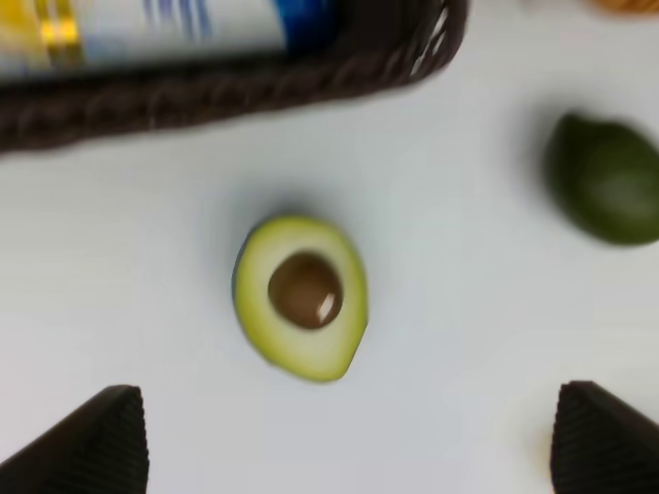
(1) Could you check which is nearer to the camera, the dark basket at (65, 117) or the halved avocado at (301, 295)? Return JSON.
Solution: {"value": "dark basket"}
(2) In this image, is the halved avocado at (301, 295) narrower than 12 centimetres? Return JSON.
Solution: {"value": true}
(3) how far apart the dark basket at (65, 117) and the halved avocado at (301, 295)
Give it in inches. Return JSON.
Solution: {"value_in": 4.8}
